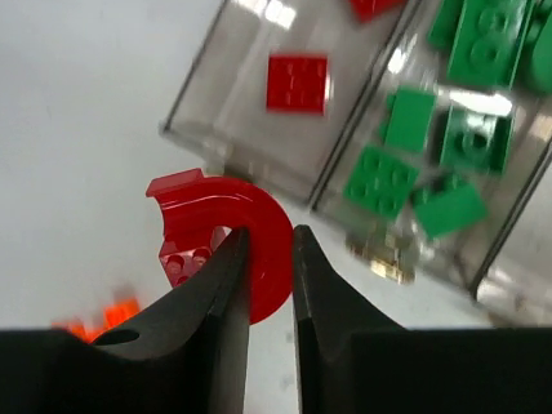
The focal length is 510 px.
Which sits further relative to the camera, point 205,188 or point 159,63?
point 159,63

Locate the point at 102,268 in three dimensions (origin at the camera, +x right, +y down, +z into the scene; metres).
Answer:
(-0.109, 0.039, 0.327)

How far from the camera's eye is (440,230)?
0.811 ft

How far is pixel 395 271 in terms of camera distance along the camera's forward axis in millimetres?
247

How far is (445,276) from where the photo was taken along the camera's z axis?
283mm

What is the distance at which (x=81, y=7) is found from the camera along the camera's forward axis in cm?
30.6

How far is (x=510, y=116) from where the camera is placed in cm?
24.1

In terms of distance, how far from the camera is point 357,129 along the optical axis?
280mm

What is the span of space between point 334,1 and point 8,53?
0.684 feet

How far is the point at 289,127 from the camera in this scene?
11.40 inches

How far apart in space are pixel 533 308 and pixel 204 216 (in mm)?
209

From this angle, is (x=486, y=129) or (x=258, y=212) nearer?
(x=258, y=212)

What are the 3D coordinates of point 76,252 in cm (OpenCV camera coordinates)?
(-12.6, 2.8, 32.9)

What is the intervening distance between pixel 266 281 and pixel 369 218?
0.15 metres

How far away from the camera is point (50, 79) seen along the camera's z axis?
317 millimetres

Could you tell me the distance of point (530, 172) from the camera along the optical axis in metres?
0.27

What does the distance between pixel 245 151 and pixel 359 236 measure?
8.6 cm

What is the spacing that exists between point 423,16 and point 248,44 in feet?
0.32

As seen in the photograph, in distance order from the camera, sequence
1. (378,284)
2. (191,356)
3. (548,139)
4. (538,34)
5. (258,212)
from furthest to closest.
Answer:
(378,284)
(548,139)
(538,34)
(258,212)
(191,356)

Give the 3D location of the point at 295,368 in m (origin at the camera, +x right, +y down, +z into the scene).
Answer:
(0.012, 0.095, 0.309)

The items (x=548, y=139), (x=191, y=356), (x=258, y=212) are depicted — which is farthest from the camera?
(x=548, y=139)

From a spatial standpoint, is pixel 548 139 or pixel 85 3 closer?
pixel 548 139

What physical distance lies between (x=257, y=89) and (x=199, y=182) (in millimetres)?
151
